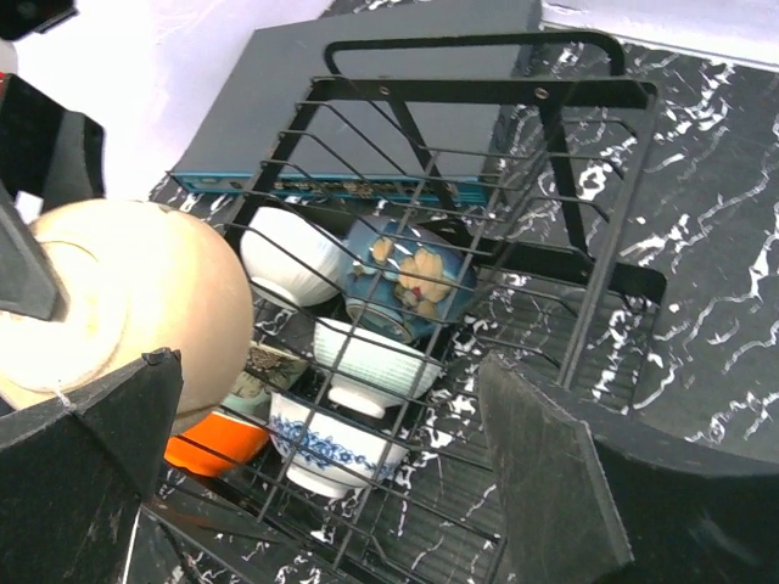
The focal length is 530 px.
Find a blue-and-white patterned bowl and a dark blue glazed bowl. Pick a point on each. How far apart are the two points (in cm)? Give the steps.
Blue-and-white patterned bowl: pixel (340, 444), depth ≈ 37.7 cm
Dark blue glazed bowl: pixel (408, 303), depth ≈ 41.0 cm
Gap across the image ≈ 11.3 cm
Depth gap = 41.0 - 37.7 = 3.3 cm
Total distance = √(gap across the image² + depth gap²) = √(11.3² + 3.3²) = 11.8 cm
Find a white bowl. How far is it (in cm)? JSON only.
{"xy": [380, 364], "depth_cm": 39.5}
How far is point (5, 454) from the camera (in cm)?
7.5
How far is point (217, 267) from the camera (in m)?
0.219
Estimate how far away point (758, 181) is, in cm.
44.6
